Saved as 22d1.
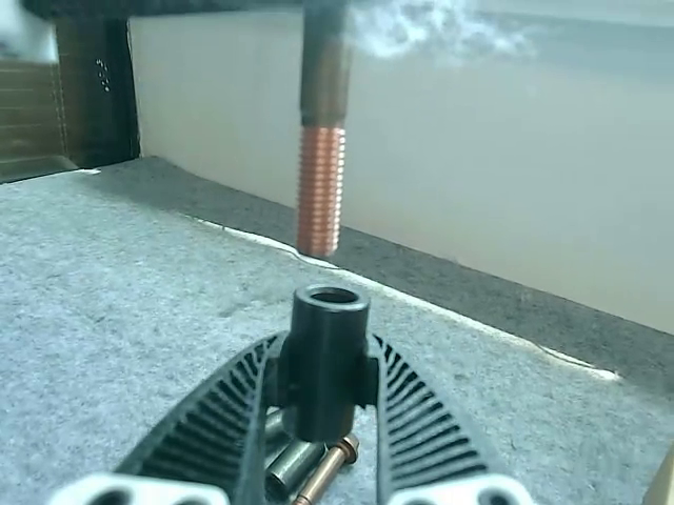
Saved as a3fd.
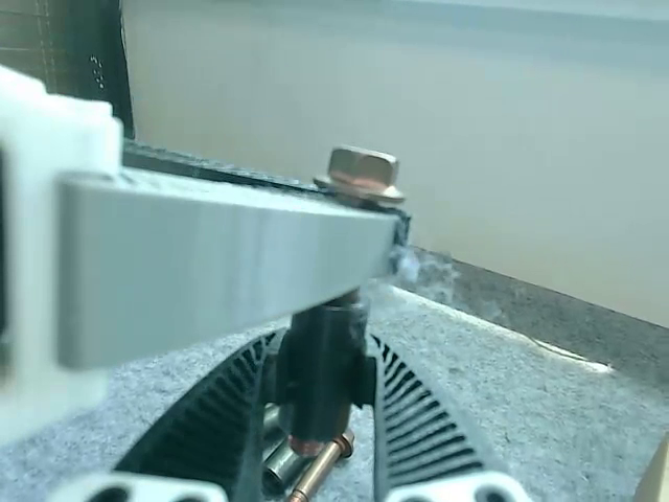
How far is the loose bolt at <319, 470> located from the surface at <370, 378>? around 16.4 centimeters
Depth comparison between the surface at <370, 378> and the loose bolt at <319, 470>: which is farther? the loose bolt at <319, 470>
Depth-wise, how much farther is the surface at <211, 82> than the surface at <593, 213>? around 19.3 centimeters
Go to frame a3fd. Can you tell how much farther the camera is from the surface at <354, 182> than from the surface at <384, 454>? around 2.1 centimeters
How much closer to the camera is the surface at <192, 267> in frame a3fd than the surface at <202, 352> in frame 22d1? 28.1 centimeters
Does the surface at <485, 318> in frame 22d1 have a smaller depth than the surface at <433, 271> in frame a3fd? yes
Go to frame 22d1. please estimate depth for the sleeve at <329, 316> around 11.5 centimeters
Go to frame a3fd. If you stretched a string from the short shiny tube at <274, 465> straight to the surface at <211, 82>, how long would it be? around 52.1 centimeters
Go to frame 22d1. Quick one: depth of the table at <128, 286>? around 41.6 centimeters
